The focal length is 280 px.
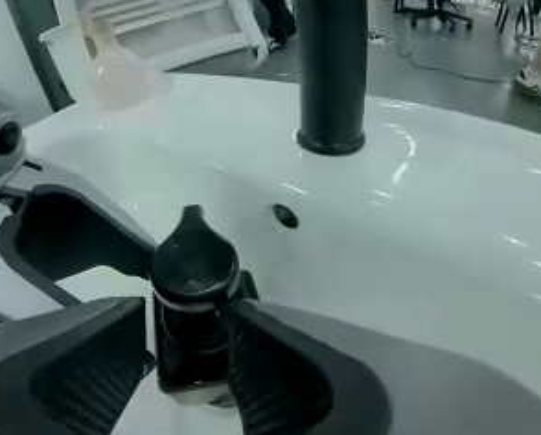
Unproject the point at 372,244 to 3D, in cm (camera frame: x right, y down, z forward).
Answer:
(5.1, 1.4, 14.4)

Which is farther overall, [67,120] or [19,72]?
[19,72]

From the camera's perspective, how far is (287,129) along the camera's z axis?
21.1cm

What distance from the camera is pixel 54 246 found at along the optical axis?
0.145m

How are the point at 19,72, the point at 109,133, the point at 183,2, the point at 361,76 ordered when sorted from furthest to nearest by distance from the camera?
the point at 19,72 → the point at 183,2 → the point at 109,133 → the point at 361,76

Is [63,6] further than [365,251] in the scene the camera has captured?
Yes

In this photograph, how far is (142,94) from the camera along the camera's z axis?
28.5 centimetres

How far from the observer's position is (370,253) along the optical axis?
144 mm

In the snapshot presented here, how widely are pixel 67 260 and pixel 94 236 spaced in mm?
30

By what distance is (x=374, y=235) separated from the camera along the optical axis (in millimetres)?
145

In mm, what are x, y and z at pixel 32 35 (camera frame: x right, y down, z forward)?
(-1075, -838, 807)

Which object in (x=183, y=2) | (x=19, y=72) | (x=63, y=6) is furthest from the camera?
(x=19, y=72)

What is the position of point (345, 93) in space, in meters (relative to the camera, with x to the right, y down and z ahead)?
(0.048, -0.073, 0.164)

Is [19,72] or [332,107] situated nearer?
[332,107]

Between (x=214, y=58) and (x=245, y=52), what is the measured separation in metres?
0.091

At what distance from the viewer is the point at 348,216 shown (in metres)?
0.155

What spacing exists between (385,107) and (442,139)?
0.051 m

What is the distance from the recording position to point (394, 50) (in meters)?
1.832

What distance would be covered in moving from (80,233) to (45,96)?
1575mm

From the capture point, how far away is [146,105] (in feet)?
0.900

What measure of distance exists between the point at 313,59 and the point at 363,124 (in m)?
0.066

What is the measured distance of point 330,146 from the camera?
185 millimetres

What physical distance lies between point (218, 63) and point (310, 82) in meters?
0.550
